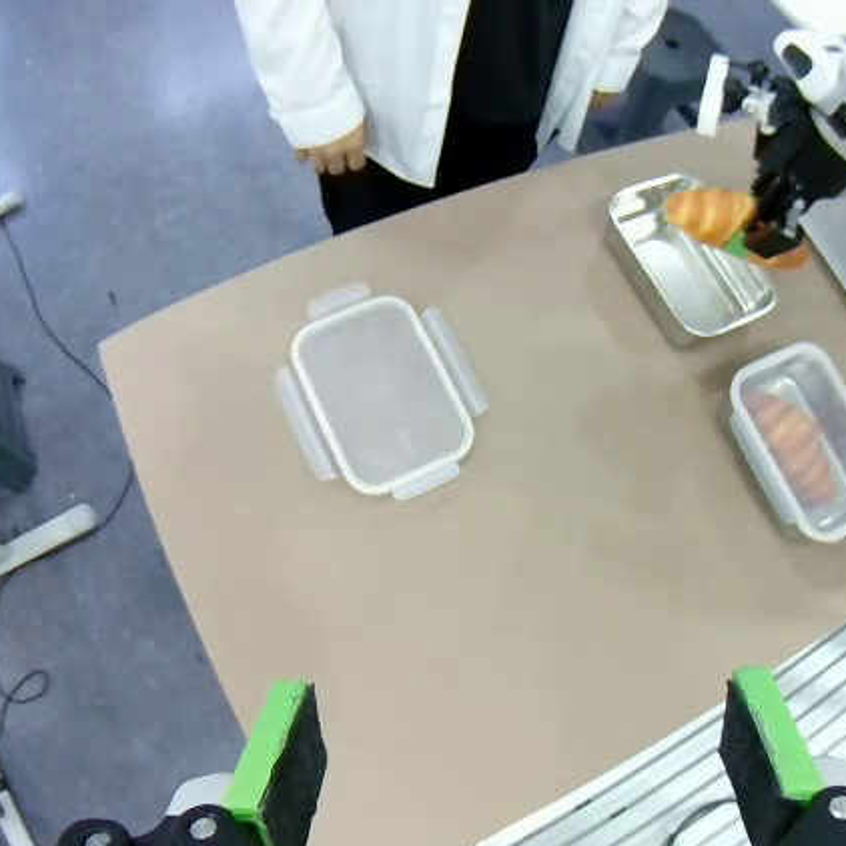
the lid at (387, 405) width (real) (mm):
133
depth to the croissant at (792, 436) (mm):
711
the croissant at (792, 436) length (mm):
132
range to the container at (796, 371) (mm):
735
